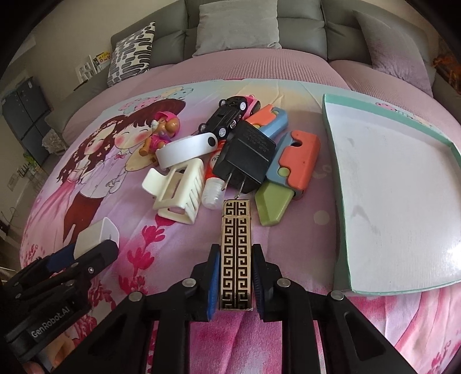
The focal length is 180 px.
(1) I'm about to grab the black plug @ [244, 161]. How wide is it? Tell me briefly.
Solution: That'd be about 4.0 cm.
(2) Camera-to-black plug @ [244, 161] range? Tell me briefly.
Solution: Around 13.3 cm.
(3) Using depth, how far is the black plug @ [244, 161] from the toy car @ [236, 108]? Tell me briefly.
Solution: I'd say 9.2 cm.
